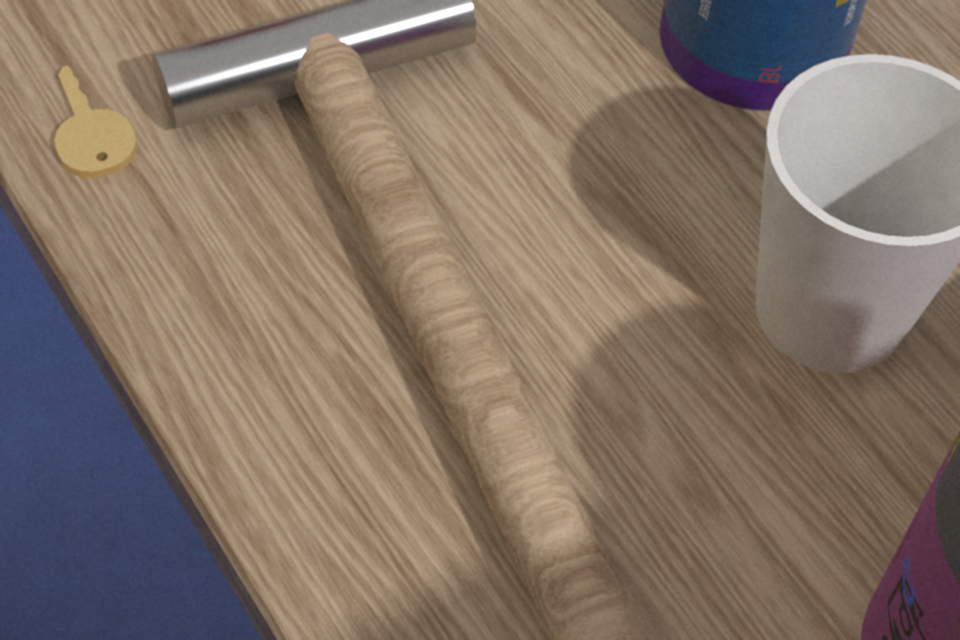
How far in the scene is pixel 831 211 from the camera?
57.1 cm

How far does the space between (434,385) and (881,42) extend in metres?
0.227

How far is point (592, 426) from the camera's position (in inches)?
21.57

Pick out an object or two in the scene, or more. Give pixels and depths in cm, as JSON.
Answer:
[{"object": "cup", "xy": [869, 179], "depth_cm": 55.9}]

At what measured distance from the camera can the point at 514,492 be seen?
50.7cm

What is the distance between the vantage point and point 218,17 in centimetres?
63.7

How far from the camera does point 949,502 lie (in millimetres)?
420

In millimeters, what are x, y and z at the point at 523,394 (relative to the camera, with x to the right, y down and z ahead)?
(13, 22, 529)

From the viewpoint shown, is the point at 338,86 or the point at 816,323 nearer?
the point at 816,323

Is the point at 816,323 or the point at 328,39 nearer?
the point at 816,323

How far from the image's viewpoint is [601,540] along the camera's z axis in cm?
52.6

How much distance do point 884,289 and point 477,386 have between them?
0.123 meters

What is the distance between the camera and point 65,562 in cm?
147.4

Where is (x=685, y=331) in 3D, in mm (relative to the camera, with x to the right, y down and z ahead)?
(67, 4, 569)

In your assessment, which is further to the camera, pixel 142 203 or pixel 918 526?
pixel 142 203

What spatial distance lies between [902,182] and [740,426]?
3.64 inches

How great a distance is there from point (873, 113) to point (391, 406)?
17.4 cm

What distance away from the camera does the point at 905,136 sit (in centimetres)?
54.2
